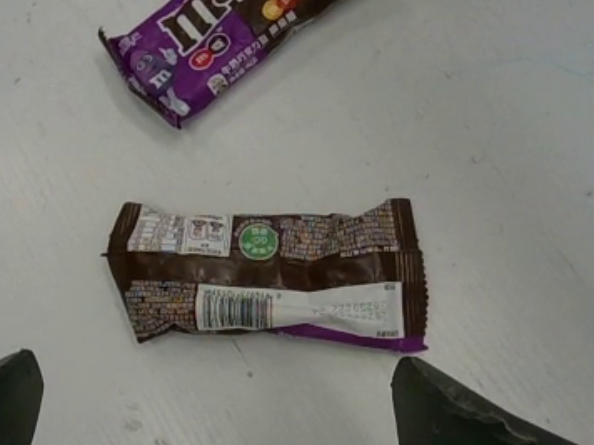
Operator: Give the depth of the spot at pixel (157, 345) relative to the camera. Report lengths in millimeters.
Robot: 276 mm
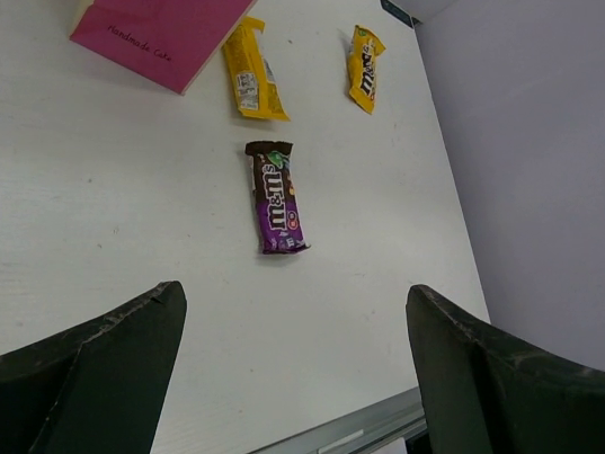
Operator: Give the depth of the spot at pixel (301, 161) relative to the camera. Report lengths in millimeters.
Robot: 552 mm
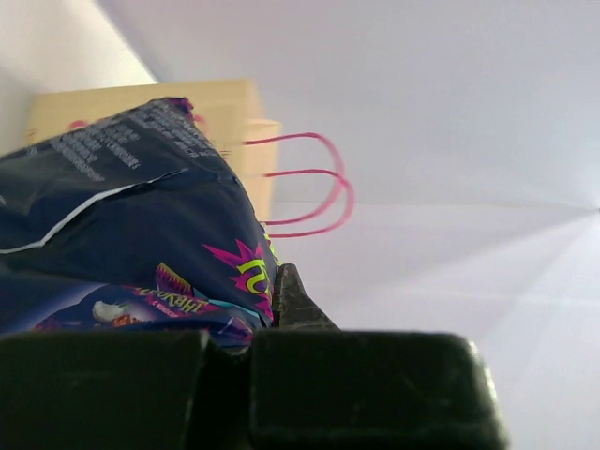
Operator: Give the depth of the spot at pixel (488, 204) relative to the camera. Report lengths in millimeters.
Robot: 1000 mm
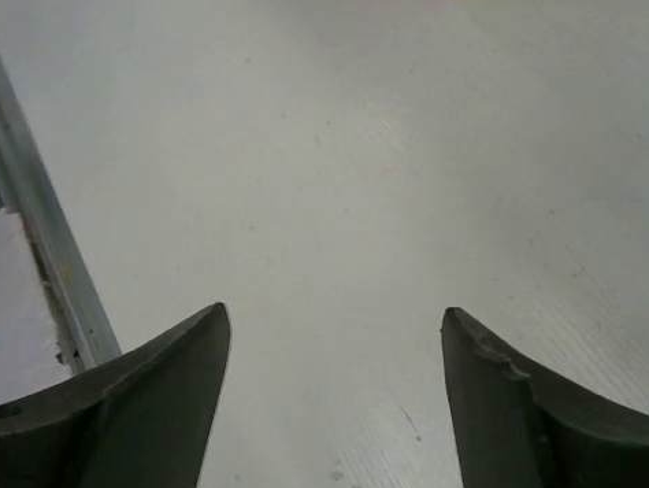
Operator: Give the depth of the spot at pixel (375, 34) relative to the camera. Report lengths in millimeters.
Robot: 401 mm
